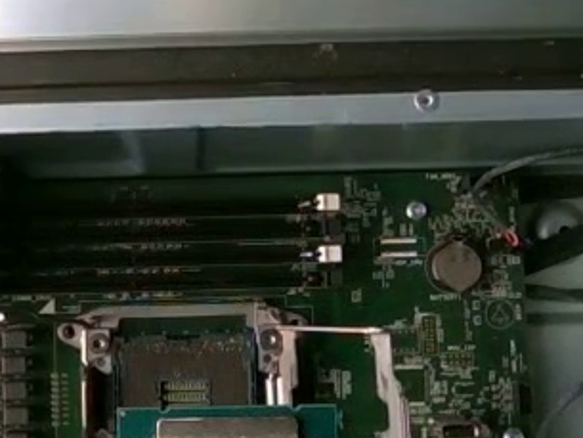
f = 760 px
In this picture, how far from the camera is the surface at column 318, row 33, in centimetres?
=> 34.6
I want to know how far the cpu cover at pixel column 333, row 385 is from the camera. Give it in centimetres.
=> 32.0
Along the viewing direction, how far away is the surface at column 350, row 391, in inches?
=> 12.6
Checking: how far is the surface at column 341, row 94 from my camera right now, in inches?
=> 6.9
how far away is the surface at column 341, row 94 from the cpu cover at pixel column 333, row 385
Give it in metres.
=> 0.175
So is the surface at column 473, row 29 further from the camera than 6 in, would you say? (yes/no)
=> Yes
